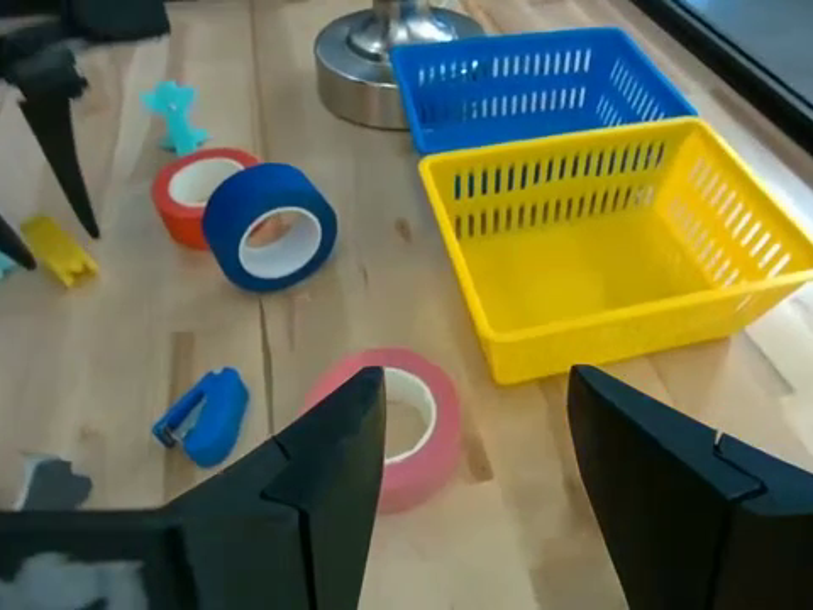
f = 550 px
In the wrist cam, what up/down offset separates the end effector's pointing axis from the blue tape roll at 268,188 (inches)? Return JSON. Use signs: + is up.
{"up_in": 0.6}
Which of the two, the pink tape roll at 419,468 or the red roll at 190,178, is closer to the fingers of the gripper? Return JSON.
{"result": "pink tape roll"}
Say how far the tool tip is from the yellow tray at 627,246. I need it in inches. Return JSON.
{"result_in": 8.9}
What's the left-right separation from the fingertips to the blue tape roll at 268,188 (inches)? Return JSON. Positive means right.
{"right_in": -3.5}
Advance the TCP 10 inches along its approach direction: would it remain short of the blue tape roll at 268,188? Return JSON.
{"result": false}
